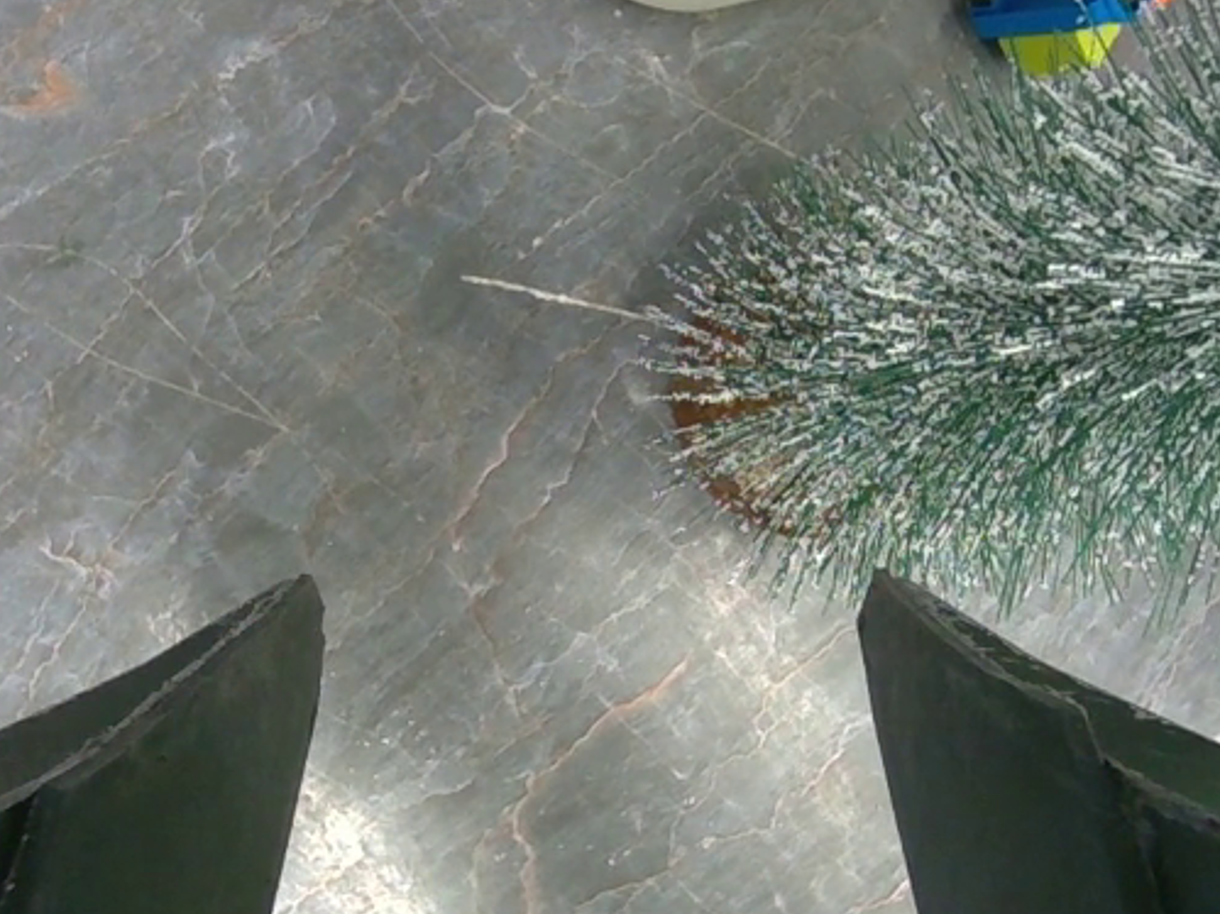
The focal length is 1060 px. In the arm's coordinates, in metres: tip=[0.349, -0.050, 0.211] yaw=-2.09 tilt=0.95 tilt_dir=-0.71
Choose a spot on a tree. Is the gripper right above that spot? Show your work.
Tree: at (1174, 328)
Spot straight below the gripper: (443, 549)
Error right in the image: about 0.102 m
Error up in the image: about 0.042 m
Image right, in the arm's axes = (cos(yaw), sin(yaw)) = (cos(-2.09), sin(-2.09)) = (-0.496, -0.868)
Image up, in the arm's axes = (-sin(yaw), cos(yaw)) = (0.868, -0.496)
Move = error right * image right + error up * image up = 0.102 * (-0.496, -0.868) + 0.042 * (0.868, -0.496) = (-0.014, -0.109) m
Target = tip + move = (0.349, -0.050) + (-0.014, -0.109) = (0.335, -0.159) m
Distance to move = sqrt((-0.014)^2 + (-0.109)^2) = 0.110 m
Lined up (within 0.02 m)? 0.110 >= 0.02, so no
